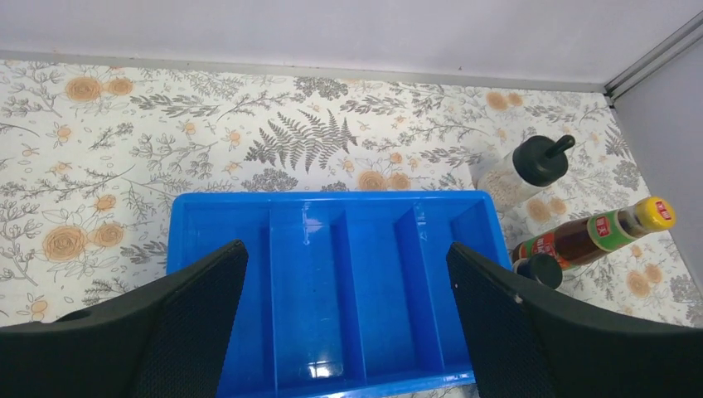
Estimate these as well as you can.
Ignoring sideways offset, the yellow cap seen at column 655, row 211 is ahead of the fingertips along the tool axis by 12.3 cm.
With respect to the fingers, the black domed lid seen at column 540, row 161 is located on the right.
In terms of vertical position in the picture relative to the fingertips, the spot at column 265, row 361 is further down.
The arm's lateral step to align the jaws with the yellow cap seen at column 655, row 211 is 28.3 cm to the right.
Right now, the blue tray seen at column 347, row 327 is 27.2 cm from the gripper tips.
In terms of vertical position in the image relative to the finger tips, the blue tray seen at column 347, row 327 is further down.
